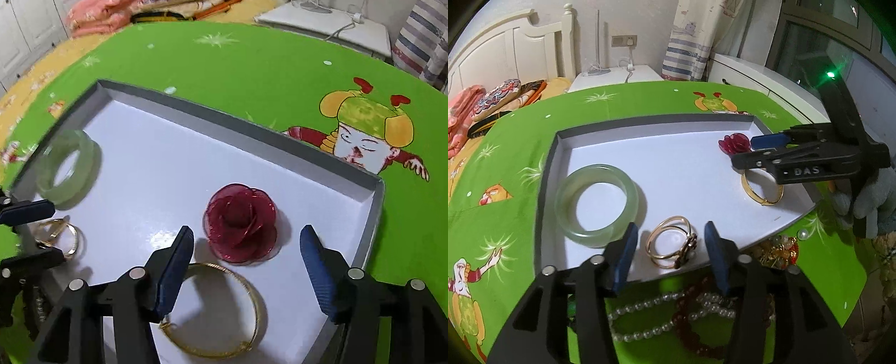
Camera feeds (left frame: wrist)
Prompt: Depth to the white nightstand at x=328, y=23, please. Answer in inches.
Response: approx. 24.4 inches

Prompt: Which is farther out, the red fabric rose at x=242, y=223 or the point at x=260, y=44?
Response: the point at x=260, y=44

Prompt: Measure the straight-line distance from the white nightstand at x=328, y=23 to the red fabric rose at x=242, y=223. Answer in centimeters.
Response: approx. 89.8 centimeters

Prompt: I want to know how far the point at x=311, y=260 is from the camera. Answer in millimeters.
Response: approx. 92 millimeters

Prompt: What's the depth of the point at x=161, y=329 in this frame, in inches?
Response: approx. 4.2 inches

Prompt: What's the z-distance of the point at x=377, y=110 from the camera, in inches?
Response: approx. 6.8 inches

